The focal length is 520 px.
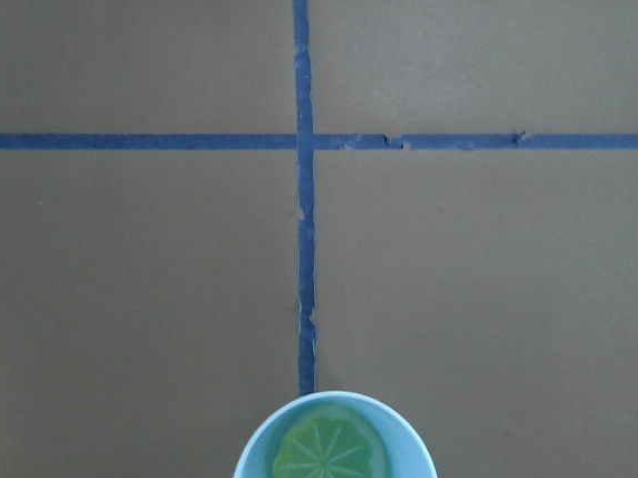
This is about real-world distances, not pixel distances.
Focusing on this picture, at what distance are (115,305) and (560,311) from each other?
9.66 inches

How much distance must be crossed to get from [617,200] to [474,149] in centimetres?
8.9

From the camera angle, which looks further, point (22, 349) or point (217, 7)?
point (217, 7)

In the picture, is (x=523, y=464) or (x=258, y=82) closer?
(x=523, y=464)

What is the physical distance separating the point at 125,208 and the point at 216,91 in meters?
0.087

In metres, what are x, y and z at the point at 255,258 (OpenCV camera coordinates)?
(-0.036, 0.011, 0.288)

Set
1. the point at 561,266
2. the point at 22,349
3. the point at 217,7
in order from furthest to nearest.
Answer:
1. the point at 217,7
2. the point at 561,266
3. the point at 22,349

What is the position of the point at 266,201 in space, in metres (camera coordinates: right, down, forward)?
(-0.030, -0.021, 0.295)

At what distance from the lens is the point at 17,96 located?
0.979 feet

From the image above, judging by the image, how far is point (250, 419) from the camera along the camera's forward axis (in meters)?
0.271

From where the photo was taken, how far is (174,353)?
27.5cm

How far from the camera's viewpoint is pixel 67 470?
0.856ft

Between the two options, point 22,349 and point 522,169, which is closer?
point 22,349

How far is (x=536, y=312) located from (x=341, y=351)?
112 millimetres

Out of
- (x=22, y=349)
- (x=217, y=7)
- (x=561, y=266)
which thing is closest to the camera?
(x=22, y=349)

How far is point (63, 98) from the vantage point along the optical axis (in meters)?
0.300

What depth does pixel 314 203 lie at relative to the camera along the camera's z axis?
0.971ft

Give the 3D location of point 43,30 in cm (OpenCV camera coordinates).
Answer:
(-16.7, -12.6, 30.8)

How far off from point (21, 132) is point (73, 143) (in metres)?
0.030

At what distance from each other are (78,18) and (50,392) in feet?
0.719

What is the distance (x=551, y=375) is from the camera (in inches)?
11.21

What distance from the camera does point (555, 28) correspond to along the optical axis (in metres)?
0.328

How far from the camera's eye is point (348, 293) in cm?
28.7
